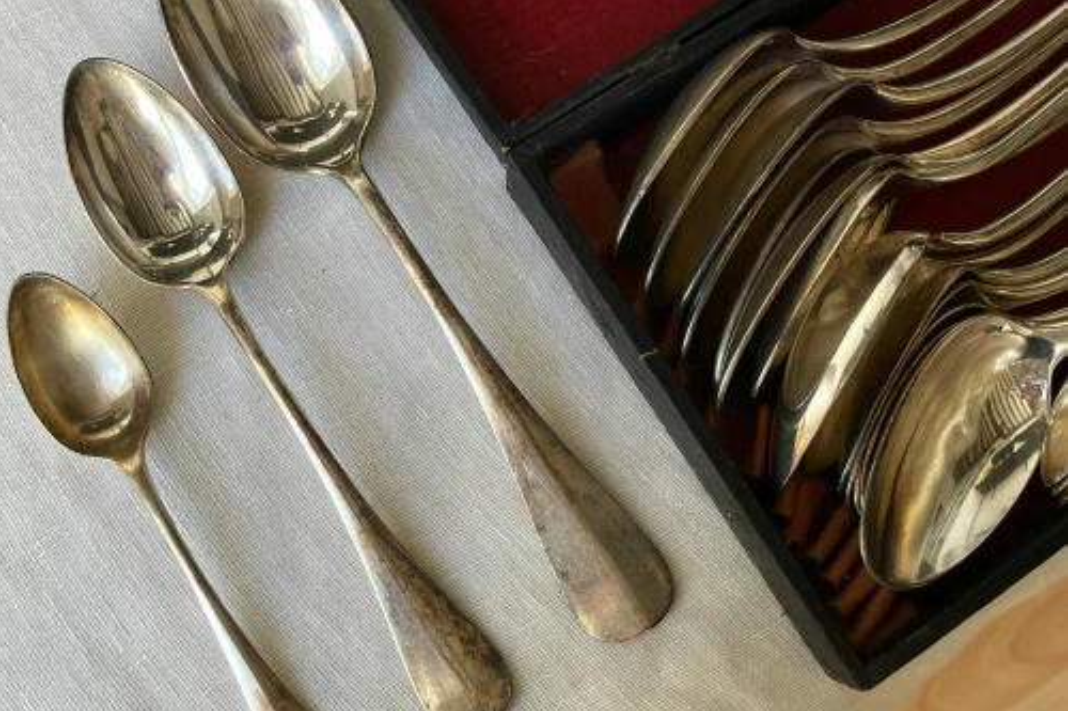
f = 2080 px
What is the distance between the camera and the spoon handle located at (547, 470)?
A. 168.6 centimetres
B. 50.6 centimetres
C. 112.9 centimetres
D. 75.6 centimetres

B

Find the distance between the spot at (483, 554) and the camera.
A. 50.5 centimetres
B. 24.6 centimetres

A

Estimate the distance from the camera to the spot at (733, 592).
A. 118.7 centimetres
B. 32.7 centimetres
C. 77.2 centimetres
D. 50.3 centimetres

D

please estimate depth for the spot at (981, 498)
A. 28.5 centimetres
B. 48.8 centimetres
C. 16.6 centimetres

B

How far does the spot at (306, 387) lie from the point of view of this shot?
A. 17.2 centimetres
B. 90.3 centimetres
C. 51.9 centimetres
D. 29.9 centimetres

C

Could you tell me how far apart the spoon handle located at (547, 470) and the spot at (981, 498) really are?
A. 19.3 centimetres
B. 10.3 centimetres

B

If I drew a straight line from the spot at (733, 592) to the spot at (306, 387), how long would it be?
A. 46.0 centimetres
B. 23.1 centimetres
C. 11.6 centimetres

C

